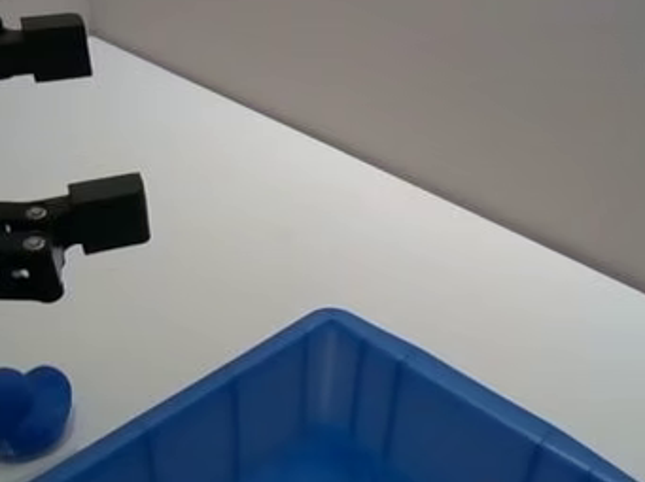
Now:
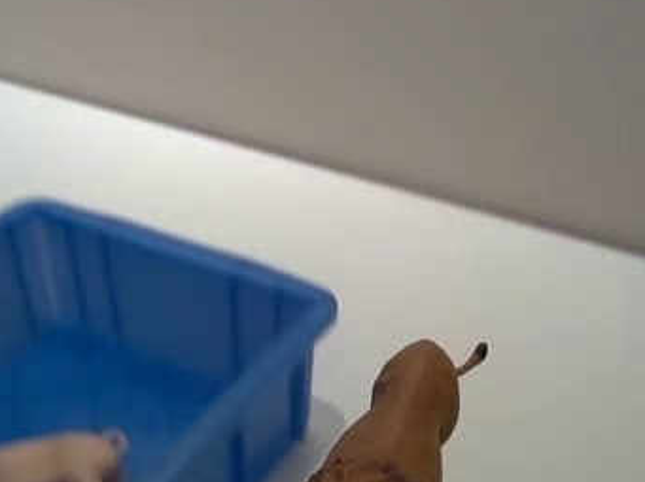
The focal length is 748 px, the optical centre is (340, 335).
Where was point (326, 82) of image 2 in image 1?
[615, 180]
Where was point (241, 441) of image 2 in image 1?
out of view
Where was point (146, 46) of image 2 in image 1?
[423, 110]
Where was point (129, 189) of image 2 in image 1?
[391, 265]
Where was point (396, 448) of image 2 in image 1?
out of view
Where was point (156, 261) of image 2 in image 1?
[452, 405]
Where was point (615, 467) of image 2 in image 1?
out of view
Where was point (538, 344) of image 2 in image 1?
out of view
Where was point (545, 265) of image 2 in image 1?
out of view
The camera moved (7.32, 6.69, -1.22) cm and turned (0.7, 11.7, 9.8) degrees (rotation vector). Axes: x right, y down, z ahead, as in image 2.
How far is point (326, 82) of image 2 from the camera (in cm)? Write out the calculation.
In image 1: (615, 180)
Lens distortion: small
Without the rotation = (615, 180) rotated by (-0.7, -11.7, -9.8) degrees = (424, 167)
Disparity in x = 424 − 326 = 98 px
Pixels from centre = 424 − 340 = 84 px
Depth = (focal length × move right − pixels from centre × move ahead) ÷ disparity = (748 × 7.32 − 84 × (-1.22)) ÷ 98 = (5475.36 − (-102.48)) ÷ 98 = 5577.84 ÷ 98 = 56.9 cm
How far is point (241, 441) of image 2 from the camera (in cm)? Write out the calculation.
In image 1: out of view, so can't triangulate
Depth ≈ 28.2 cm
